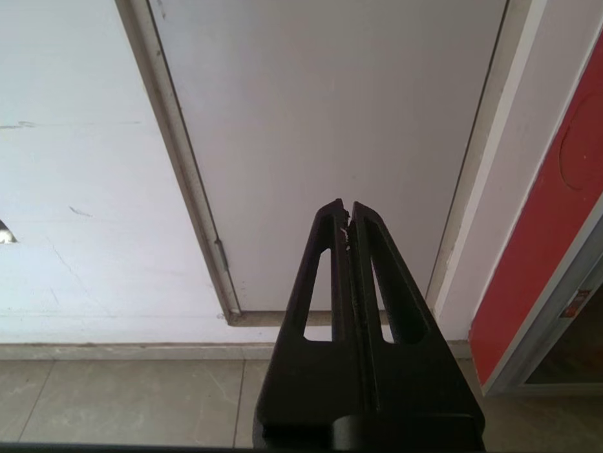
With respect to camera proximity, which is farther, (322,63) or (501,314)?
(501,314)

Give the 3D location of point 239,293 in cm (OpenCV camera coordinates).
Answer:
(-16.1, 17.4, 110.5)

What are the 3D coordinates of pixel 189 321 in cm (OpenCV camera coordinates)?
(-30.5, 25.7, 115.4)

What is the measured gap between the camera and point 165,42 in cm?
64.5

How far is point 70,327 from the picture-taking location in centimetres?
119.9

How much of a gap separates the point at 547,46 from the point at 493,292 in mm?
547

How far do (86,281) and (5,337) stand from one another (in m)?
0.457

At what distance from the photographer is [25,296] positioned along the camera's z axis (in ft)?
3.596

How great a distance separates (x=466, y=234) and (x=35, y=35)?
825mm

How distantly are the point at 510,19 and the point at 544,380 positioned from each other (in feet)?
2.595

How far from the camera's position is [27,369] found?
1.304 meters

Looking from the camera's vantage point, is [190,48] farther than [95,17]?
Yes

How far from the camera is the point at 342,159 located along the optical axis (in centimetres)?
78.6

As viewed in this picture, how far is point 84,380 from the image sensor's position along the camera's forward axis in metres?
1.264

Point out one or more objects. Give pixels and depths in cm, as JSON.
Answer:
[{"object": "floor", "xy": [90, 404], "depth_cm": 121.4}]

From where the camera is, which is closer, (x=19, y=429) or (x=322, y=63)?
(x=322, y=63)

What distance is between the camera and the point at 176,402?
47.33 inches

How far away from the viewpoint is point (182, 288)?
104.4 centimetres
